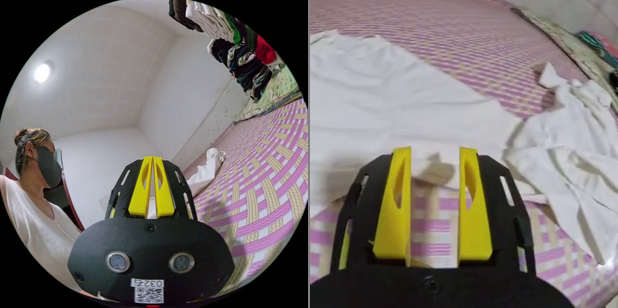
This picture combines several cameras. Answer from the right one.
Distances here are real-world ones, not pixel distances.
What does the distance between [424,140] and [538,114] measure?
293 millimetres

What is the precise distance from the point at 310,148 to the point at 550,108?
531mm

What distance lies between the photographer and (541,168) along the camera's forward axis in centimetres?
29.6

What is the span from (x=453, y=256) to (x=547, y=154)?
24.5 centimetres

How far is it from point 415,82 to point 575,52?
1174 millimetres

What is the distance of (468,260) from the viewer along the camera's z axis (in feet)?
0.209

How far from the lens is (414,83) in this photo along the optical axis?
329 millimetres

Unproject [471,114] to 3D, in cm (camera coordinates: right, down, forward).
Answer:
(1.5, -7.1, 31.4)

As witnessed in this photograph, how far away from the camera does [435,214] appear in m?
0.212

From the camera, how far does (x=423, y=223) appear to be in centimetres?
20.2

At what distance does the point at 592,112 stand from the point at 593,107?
0.032m

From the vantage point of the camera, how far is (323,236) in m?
0.151

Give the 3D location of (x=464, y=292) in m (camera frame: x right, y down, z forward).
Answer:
(0.001, 0.044, 0.046)

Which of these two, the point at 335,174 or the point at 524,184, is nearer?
the point at 335,174

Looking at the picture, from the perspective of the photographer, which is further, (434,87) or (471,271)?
(434,87)

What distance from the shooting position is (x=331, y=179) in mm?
188

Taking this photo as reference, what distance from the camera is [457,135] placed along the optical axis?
0.287 meters

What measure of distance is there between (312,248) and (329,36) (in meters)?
0.501

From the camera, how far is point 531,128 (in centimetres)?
34.4

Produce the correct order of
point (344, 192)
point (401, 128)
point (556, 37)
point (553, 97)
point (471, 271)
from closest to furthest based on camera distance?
point (471, 271), point (344, 192), point (401, 128), point (553, 97), point (556, 37)

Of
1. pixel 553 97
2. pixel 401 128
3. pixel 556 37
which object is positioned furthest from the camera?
pixel 556 37

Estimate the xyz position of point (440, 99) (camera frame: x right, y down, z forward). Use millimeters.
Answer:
(-43, -103, 323)
